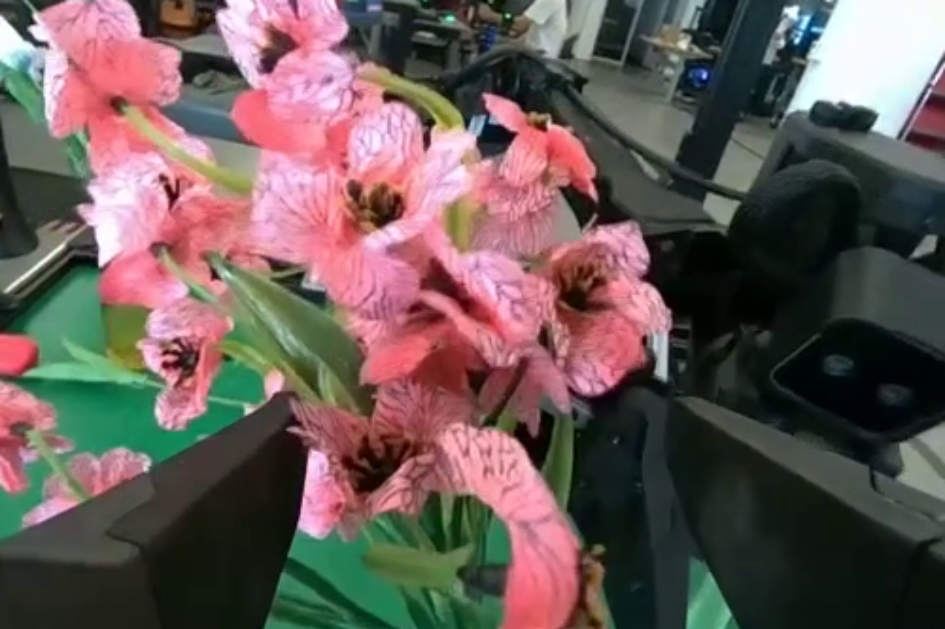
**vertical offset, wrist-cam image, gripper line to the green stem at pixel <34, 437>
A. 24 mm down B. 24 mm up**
A. 24 mm down

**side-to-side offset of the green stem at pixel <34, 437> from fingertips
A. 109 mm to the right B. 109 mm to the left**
B. 109 mm to the left

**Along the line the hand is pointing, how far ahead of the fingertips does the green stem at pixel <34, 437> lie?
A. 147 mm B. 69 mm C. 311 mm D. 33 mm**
D. 33 mm

